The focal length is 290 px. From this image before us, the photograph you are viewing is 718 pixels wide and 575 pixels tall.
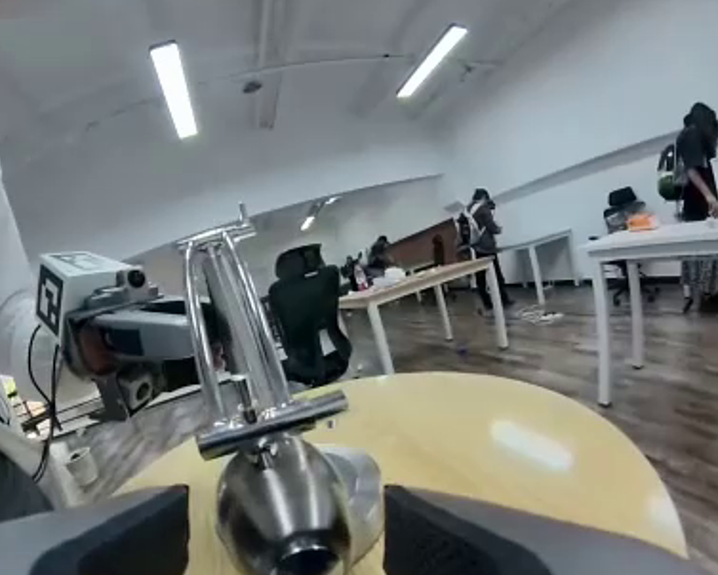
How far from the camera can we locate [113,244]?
320.9 cm

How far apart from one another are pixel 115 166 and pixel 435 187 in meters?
5.571

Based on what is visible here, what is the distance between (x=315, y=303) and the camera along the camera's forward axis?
5.678 feet

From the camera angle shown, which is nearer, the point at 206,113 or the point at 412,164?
the point at 206,113

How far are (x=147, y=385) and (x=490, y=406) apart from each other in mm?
384

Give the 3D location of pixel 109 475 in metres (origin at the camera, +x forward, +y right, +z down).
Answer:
(1.423, -2.000, 1.512)

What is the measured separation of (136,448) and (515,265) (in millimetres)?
5852

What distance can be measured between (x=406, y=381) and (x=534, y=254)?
3594 millimetres

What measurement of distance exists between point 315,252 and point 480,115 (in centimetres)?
421.3

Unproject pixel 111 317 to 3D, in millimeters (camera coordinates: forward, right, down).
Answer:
(157, -177, 14)

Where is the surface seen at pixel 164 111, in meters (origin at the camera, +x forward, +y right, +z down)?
(3.191, -2.457, -2.612)

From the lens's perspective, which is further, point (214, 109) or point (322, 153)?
point (322, 153)

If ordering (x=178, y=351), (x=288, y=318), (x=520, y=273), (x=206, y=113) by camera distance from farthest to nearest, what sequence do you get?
(x=520, y=273) > (x=206, y=113) > (x=288, y=318) > (x=178, y=351)

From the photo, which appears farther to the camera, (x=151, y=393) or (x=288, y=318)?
(x=288, y=318)

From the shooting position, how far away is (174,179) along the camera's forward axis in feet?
11.825

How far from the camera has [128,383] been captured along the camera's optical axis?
17.4 centimetres

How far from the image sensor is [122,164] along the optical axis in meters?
3.212

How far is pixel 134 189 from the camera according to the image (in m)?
3.337

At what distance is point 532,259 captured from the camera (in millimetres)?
3443

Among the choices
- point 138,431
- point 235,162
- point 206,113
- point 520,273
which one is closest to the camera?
point 138,431

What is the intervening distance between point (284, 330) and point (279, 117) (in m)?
4.008

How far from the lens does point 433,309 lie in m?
4.900

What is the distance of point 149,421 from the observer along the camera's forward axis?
101.39 inches
